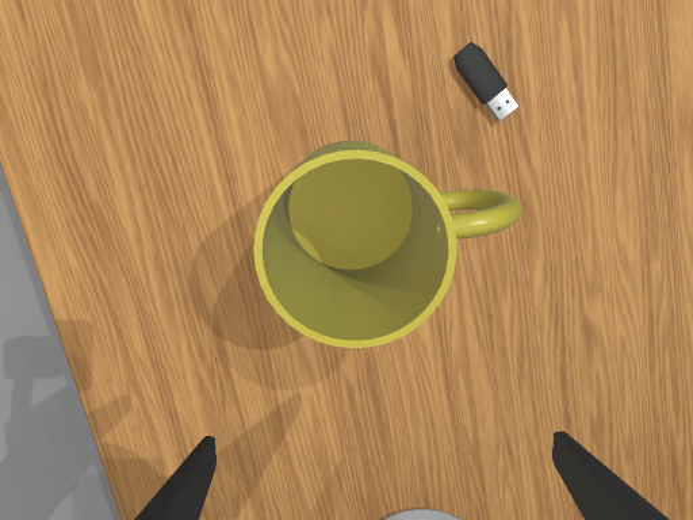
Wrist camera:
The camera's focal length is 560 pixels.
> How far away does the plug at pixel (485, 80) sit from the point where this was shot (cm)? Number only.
28.6
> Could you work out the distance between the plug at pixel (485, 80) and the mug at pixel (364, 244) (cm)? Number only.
10.5
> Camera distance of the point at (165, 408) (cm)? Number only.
33.8
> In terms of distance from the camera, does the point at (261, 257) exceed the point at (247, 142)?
nope
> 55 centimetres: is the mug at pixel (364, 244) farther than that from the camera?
nope
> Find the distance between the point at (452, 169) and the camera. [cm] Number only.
30.6
